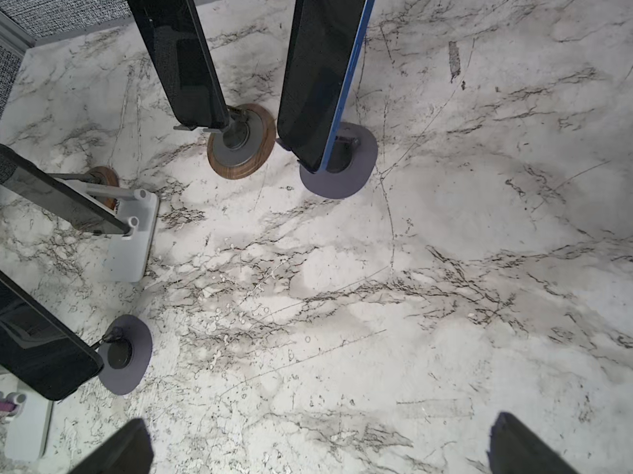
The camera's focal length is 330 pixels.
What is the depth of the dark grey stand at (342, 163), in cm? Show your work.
Physical span ≈ 8.4 cm
Opposite edges: (313, 193), (372, 134)
Apparent span = √((372 - 313)² + (193 - 134)²) = 83 px
Depth = focal length · physical span / apparent span = 330 · 8.4 / 83 = 33.4 cm
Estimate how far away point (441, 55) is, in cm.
33.5
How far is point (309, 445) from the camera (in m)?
0.29
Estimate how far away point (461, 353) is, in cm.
26.4
